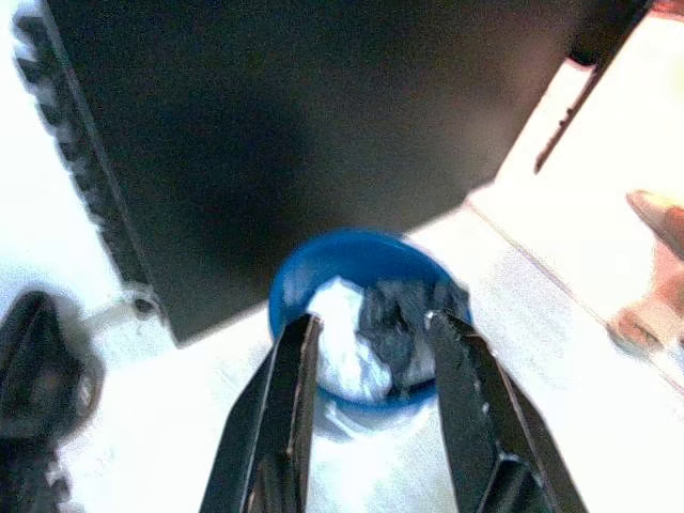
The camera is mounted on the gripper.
estimated 3D distance, the spot at (462, 234) to the spot at (325, 311) (millimetres):
523
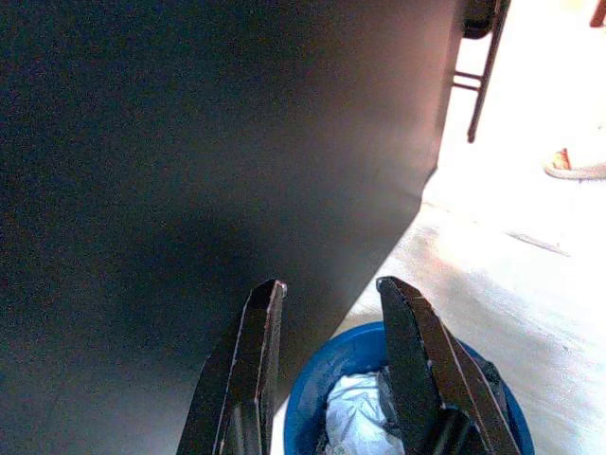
estimated 3D distance, the spot at (515, 283) to the spot at (587, 154) (millimetres):
497
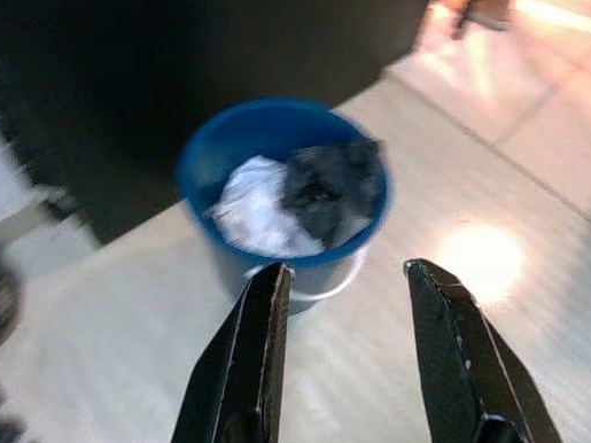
estimated 3D distance, the spot at (44, 310) to the spot at (418, 323) (millimetres):
863
